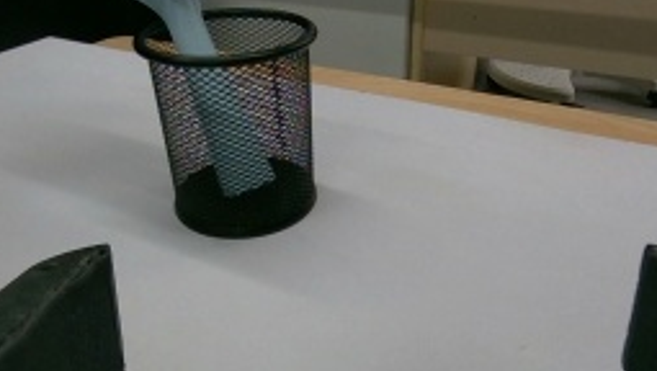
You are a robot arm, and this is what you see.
How much distance separates the camera from the point at column 184, row 248? Give it in metres.
Answer:
0.292
Assess if the point at column 439, row 186 is at a larger distance from the camera than the cup seen at column 230, row 122.
Answer:
yes
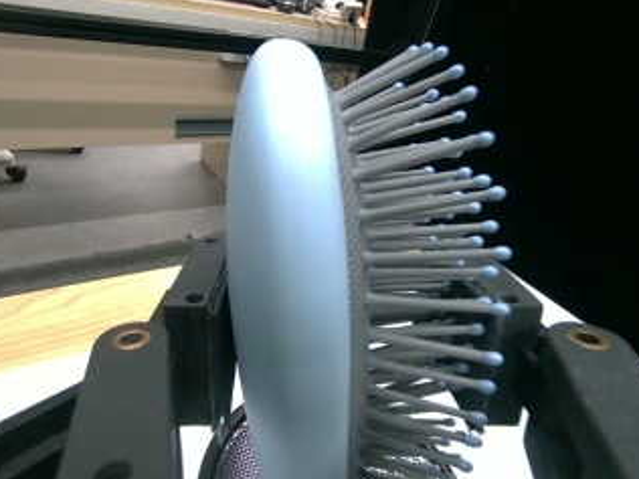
How much distance separates the camera from the point at column 13, row 172? Give it in metres.
Answer:
1.506
Assess if the point at column 150, row 65 is at a larger distance from the camera than the hairbrush seen at column 294, row 277.
Answer:
yes
